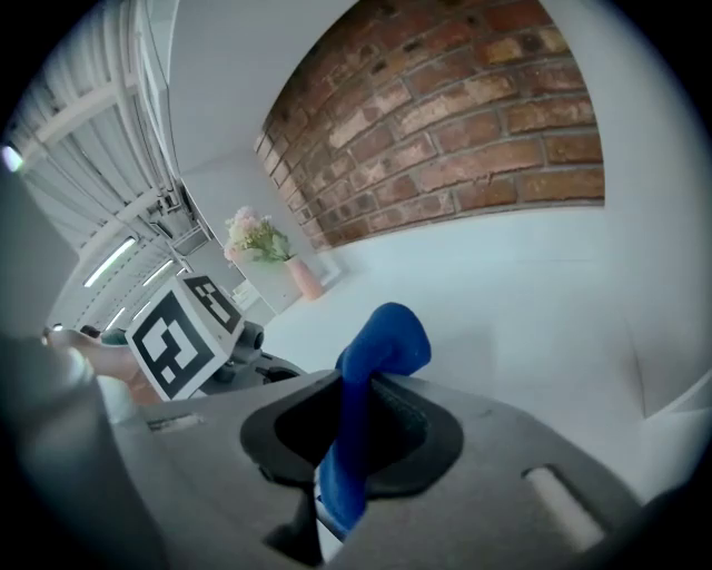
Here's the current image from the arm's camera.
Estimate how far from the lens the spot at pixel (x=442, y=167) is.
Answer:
The spot at pixel (x=442, y=167) sits about 26.2 cm away.
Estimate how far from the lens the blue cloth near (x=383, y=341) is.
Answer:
The blue cloth near (x=383, y=341) sits about 11.0 cm away.
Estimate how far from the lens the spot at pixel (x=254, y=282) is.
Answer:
The spot at pixel (x=254, y=282) sits about 43.5 cm away.
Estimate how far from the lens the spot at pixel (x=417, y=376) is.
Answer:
The spot at pixel (x=417, y=376) sits about 17.1 cm away.
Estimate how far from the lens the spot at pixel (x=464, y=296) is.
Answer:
The spot at pixel (x=464, y=296) sits about 22.3 cm away.
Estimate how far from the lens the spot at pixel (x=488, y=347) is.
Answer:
The spot at pixel (x=488, y=347) sits about 15.0 cm away.
